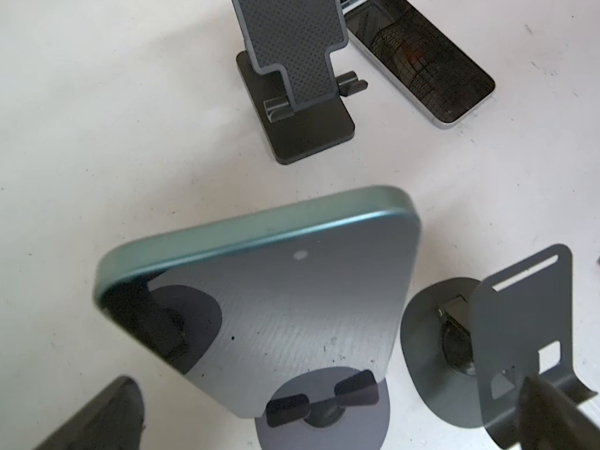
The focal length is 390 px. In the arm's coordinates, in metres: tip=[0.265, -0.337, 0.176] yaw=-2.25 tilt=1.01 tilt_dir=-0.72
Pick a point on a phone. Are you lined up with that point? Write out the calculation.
Phone: at (277, 306)
Going straight down, the gripper lands at: (316, 410)
Gap right in the image ≈ -0.015 m
Gap up in the image ≈ 0.019 m
Image right, in the arm's axes = (cos(yaw), sin(yaw)) = (cos(-2.25), sin(-2.25)) = (-0.628, -0.778)
Image up, in the arm's axes = (-sin(yaw), cos(yaw)) = (0.778, -0.628)
Move = gap right × image right + gap up × image up = -0.015 × (-0.628, -0.778) + 0.019 × (0.778, -0.628) = (0.024, 0.000) m
Target = tip + move = (0.265, -0.337) + (0.024, 0.000) = (0.289, -0.337) m
Length of the move = √(0.024² + 0.000²) = 0.024 m
Lined up (within 0.02 m)? 0.024 ≥ 0.02, so no
